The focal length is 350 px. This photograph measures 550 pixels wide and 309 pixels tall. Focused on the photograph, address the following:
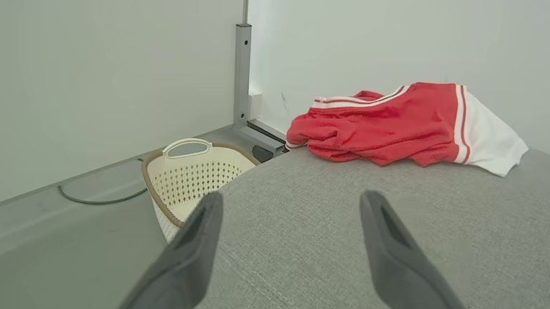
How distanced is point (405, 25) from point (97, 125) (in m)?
0.726

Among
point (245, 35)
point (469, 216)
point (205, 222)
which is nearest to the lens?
point (205, 222)

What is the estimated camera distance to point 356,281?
26.8cm

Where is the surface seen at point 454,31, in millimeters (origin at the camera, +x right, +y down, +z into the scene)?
(369, -253, 716)

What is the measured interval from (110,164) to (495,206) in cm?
81.0

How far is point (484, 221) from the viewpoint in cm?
31.7

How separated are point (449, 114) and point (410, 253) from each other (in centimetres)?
43.2

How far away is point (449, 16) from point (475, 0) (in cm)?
5.4

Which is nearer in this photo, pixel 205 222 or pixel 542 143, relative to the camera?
pixel 205 222

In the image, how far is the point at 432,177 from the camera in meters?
0.383

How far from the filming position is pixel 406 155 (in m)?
0.402

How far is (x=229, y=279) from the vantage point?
0.992 feet

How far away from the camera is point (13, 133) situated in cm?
67.8

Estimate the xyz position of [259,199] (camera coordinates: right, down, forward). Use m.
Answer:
(-0.016, 0.047, 0.361)

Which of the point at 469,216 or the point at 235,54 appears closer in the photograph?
the point at 469,216

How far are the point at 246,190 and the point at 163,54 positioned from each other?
0.602 metres

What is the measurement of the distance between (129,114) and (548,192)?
0.822 m

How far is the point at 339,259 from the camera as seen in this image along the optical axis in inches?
11.27

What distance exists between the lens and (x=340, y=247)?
296 millimetres

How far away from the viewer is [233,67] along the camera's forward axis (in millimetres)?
1030

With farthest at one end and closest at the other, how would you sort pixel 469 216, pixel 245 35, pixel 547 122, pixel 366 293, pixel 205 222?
pixel 245 35 → pixel 547 122 → pixel 469 216 → pixel 366 293 → pixel 205 222

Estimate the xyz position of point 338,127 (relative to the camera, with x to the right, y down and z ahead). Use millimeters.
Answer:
(80, -33, 432)

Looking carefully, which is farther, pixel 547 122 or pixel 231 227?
pixel 547 122
